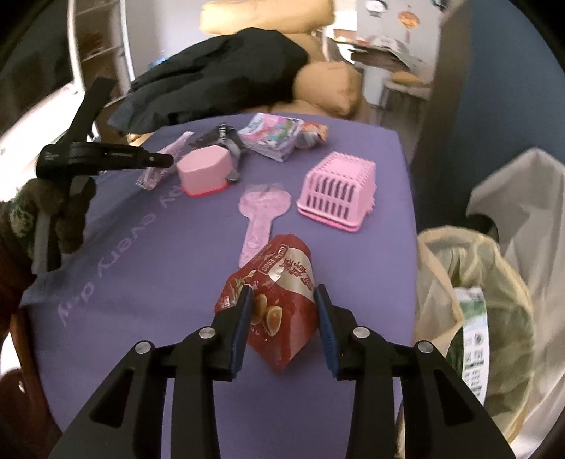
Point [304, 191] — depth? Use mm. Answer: The depth is 184 millimetres.
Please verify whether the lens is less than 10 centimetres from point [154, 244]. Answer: No
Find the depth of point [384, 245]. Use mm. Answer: It's roughly 167 millimetres from the lens.
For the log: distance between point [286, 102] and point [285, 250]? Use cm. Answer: I get 61.2 centimetres.
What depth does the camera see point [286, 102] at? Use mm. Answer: I'd say 575 millimetres.
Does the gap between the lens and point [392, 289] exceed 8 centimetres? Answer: Yes
